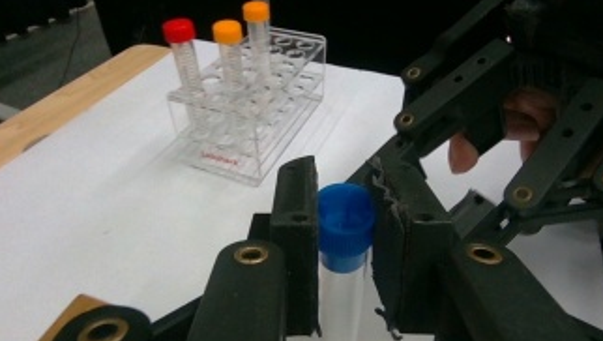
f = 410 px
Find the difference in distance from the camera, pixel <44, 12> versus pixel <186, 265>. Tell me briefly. The depth gap between pixel <186, 265> and the farther pixel <44, 12> is 183.7cm.
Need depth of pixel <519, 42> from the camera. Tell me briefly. The range from the camera to pixel <519, 42> is 15.2cm.
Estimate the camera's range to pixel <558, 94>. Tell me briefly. Pixel <558, 94> is at a depth of 15.3cm.
